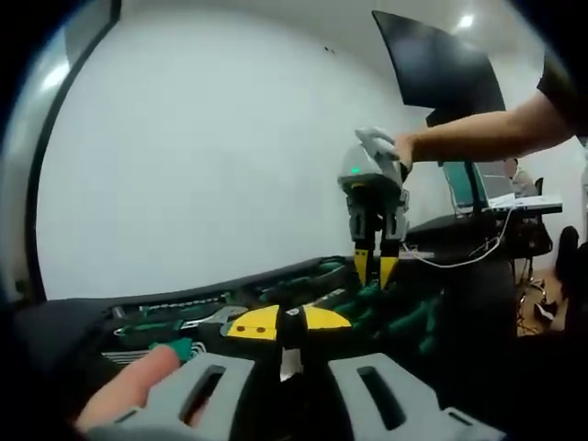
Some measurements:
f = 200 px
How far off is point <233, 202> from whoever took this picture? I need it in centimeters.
65.3 centimeters
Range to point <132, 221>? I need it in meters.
0.447 meters
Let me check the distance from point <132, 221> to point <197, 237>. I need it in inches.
9.1 inches
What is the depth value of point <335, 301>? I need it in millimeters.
245 millimeters
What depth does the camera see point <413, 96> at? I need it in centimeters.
38.1 centimeters
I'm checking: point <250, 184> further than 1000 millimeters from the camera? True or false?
false
